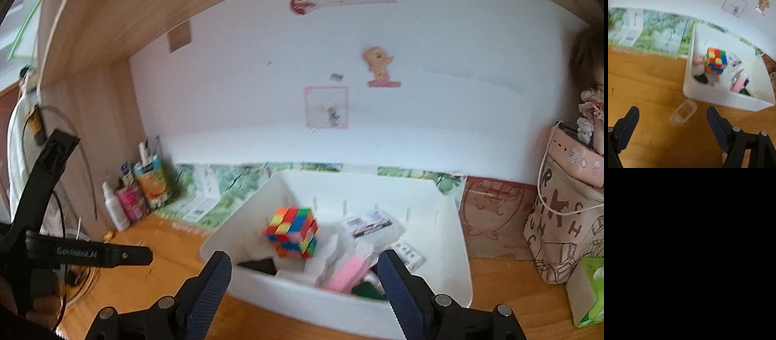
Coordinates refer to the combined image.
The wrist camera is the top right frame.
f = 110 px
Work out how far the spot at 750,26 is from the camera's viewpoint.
30.4 cm

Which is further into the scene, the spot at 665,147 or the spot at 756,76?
The spot at 756,76

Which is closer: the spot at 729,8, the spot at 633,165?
The spot at 633,165

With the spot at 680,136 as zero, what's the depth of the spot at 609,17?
3.9 cm

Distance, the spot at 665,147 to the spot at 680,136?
4.2 cm

